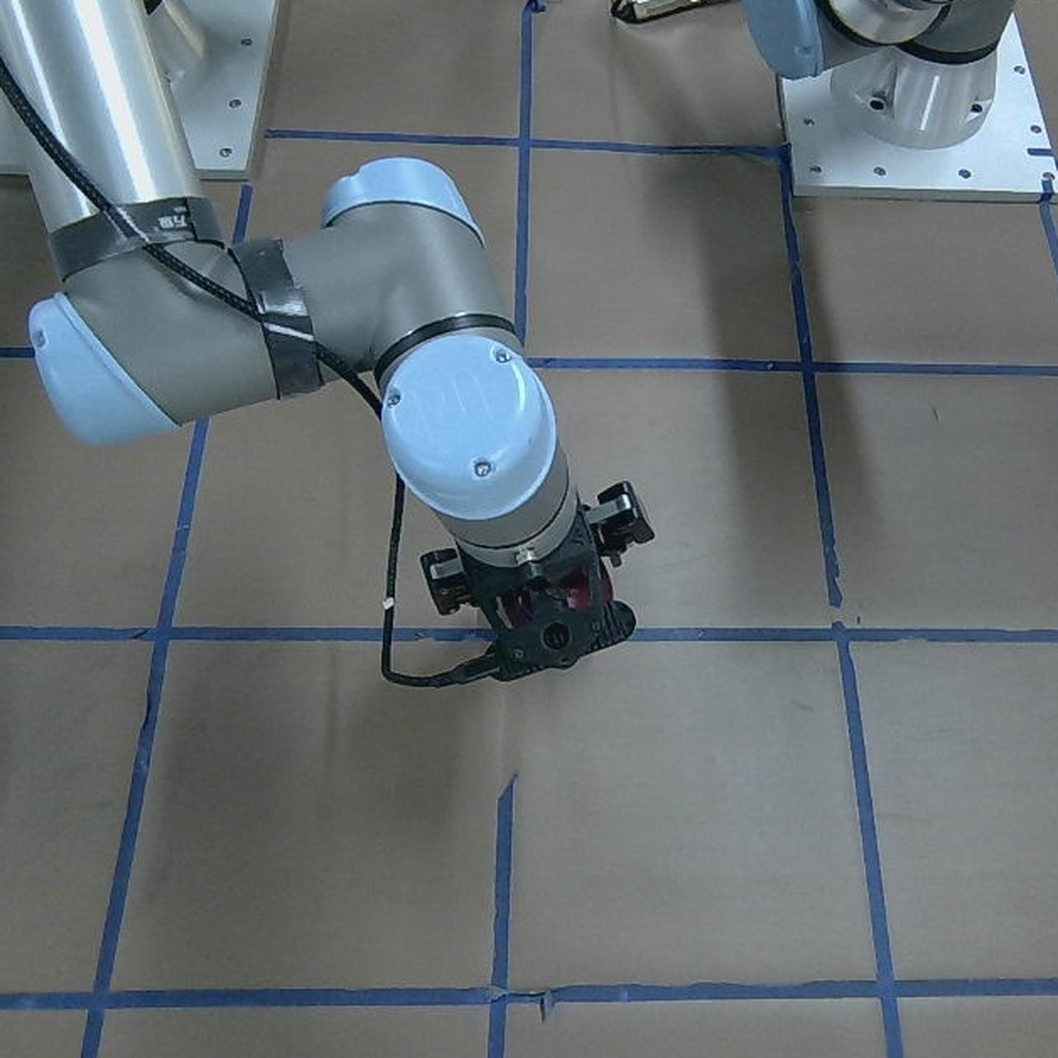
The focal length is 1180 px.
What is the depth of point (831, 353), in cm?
98.6
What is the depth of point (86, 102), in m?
0.539
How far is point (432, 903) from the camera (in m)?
0.758
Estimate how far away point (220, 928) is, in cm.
74.5
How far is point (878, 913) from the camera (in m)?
0.768
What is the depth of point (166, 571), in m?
0.865
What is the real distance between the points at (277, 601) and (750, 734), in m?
0.354
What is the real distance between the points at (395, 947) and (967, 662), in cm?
44.4
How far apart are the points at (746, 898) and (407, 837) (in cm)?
22.7
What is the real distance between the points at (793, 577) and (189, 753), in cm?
44.8
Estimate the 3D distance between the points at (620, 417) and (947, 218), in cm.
37.7
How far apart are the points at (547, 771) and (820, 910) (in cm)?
20.1
